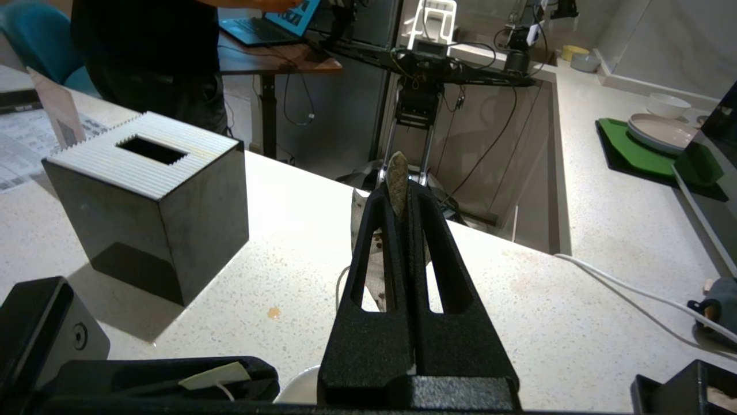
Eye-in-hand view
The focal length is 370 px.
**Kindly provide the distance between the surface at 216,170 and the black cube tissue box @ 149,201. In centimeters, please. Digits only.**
8.1

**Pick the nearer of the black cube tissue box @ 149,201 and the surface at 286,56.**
black cube tissue box @ 149,201

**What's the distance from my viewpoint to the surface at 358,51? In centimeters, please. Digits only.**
135.0

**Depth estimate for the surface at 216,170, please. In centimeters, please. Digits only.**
39.9

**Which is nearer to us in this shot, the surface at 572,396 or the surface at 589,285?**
surface at 572,396

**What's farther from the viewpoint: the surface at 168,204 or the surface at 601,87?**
surface at 601,87

